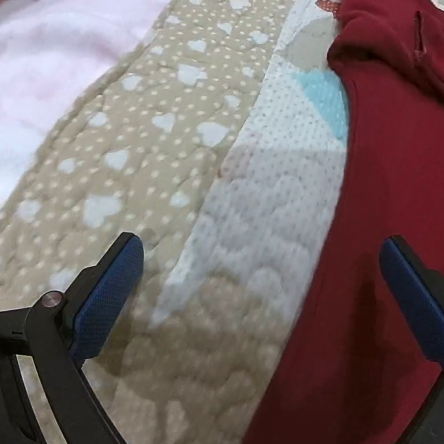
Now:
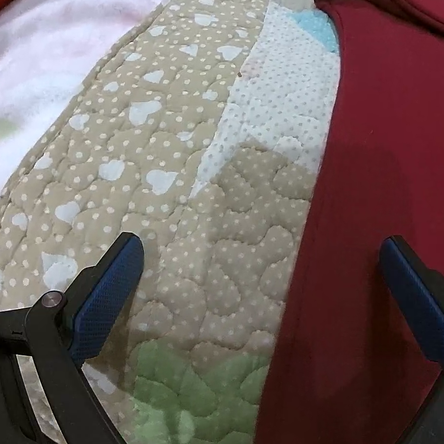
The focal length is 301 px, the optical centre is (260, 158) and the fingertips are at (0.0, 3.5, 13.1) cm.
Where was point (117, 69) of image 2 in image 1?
[77, 137]
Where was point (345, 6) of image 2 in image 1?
[363, 72]
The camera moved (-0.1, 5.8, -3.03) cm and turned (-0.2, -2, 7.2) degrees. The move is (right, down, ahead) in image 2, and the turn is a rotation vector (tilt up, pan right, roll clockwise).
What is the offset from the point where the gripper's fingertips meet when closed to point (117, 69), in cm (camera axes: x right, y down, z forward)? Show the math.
In image 1: (77, 137)
Lens distortion: too large to triangulate
Depth by eye ≈ 17.2 cm
Right of the camera ≈ -9.2 cm
Down from the camera ≈ -5.7 cm
Offset = (right, down, depth) - fingertips = (-9.2, -5.7, 17.2) - (0.0, 3.5, 13.1) = (-9.2, -9.2, 4.1) cm
Between the fingers? no
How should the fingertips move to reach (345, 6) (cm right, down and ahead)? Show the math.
In image 1: (363, 72)
Lens distortion: too large to triangulate
Depth by eye ≈ 21.9 cm
Right of the camera ≈ 7.0 cm
Down from the camera ≈ -12.5 cm
Offset = (right, down, depth) - fingertips = (7.0, -12.5, 21.9) - (0.0, 3.5, 13.1) = (7.0, -16.0, 8.8) cm
Between the fingers? no
